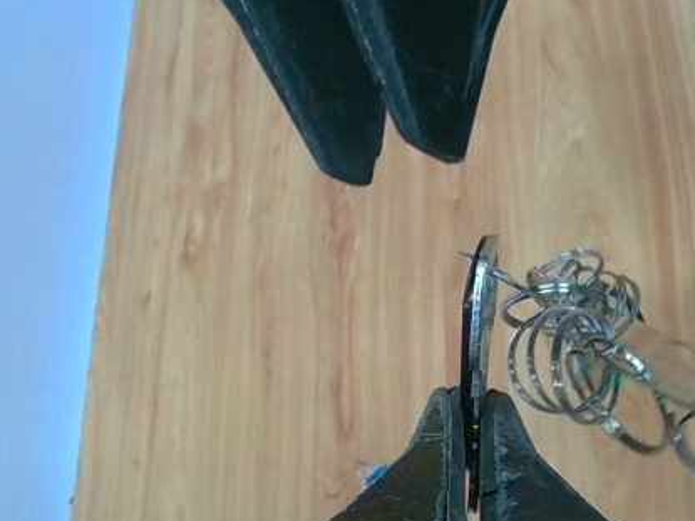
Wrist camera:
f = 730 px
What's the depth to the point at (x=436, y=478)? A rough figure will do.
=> Roughly 4 inches
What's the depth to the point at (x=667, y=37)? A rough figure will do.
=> Roughly 16 inches
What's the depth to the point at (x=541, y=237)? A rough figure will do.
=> Roughly 17 inches
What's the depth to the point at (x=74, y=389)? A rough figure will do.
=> Roughly 30 inches
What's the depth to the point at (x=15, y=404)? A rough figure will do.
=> Roughly 28 inches
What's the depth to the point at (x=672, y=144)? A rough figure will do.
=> Roughly 15 inches
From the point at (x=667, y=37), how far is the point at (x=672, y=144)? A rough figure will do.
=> Roughly 3 inches
